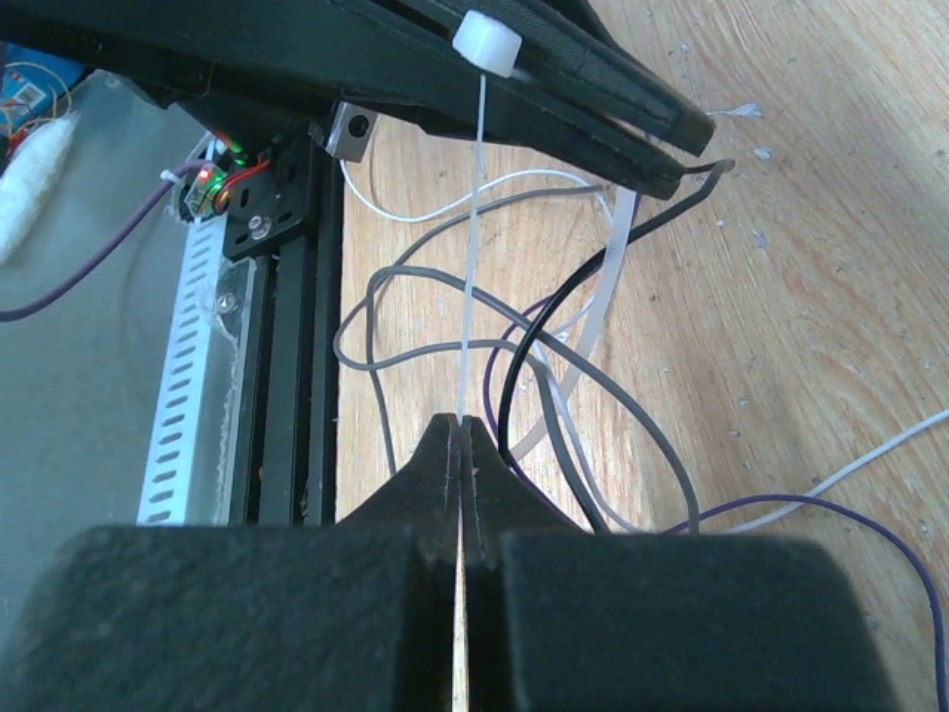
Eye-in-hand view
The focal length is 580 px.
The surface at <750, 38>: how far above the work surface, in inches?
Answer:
0.0 in
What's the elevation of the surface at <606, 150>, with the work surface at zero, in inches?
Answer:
5.1 in
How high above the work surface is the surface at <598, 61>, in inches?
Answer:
5.6 in
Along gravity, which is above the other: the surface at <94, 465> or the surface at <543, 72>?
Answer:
The surface at <543, 72>
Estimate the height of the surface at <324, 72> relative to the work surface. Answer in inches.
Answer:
6.1 in
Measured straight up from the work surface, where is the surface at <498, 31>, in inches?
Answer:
5.9 in
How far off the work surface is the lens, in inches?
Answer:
8.0 in
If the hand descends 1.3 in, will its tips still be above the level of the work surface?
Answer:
Yes
